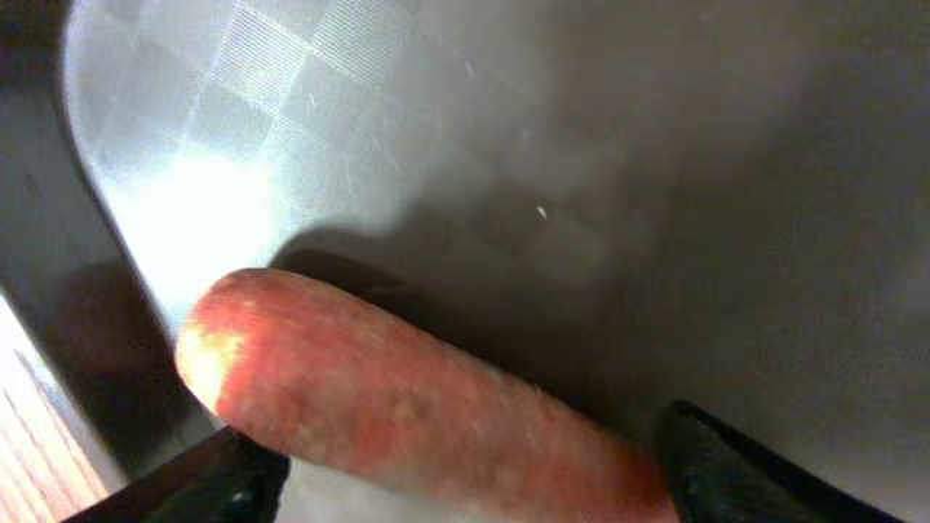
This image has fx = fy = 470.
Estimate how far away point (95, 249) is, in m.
0.09
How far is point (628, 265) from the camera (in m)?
0.09
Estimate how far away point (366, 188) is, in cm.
8.4
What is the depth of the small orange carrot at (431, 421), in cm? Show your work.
True size ≈ 2.5 cm
Endpoints: (401, 490), (463, 352)
Size in the image = √((463 - 401)² + (490 - 352)²) = 151 px
Depth = focal length × true size / size in the image = 470 × 2.5 / 151 = 7.8 cm
